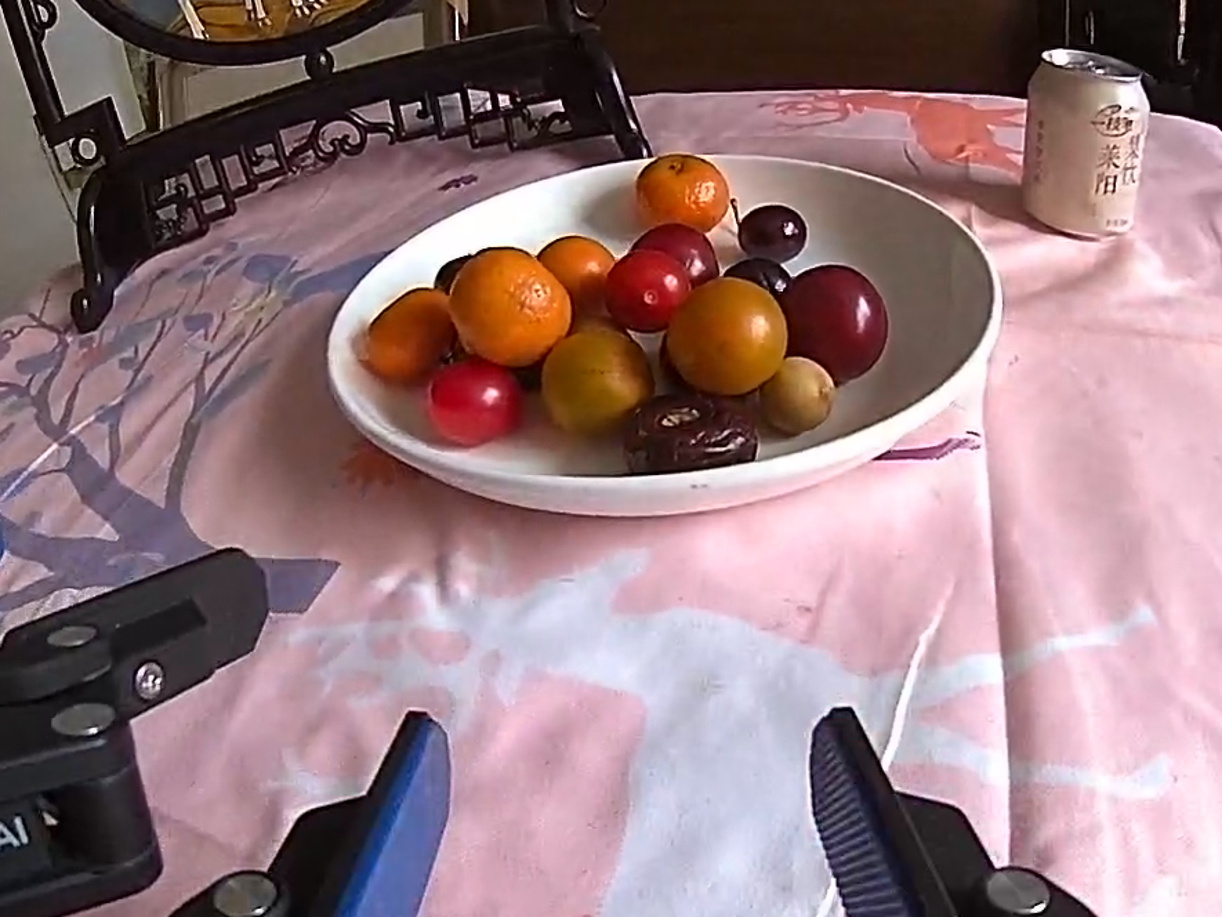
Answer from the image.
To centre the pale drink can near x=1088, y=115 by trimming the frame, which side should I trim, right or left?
left

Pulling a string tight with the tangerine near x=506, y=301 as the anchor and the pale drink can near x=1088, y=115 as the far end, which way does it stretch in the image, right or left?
right

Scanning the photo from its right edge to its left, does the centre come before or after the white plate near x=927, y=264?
after

